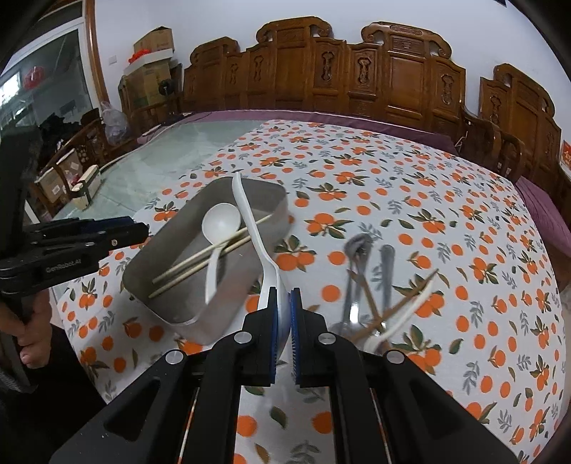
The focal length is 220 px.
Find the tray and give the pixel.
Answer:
(186, 314)

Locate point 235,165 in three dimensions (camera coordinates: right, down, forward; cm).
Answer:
(-10.7, -16.3, 45.1)

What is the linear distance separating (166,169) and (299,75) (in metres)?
1.094

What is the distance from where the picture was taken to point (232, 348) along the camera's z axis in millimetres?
72

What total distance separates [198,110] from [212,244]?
1.817 meters

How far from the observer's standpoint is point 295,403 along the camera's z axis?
151 millimetres

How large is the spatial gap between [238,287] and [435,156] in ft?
1.892

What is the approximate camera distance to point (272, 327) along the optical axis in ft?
0.284

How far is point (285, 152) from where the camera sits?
1.554ft

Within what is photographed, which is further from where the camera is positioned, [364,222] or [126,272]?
[364,222]

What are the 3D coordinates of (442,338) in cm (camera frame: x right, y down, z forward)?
(16.6, 10.3, 16.9)

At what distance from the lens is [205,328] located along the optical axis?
6.85 inches

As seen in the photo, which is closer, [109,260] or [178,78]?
[109,260]

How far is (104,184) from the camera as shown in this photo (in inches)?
20.84

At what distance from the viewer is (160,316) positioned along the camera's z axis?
0.711 feet

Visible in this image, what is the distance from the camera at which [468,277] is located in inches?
8.37

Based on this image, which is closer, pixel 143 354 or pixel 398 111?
pixel 143 354

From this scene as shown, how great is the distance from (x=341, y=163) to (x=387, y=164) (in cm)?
10.5
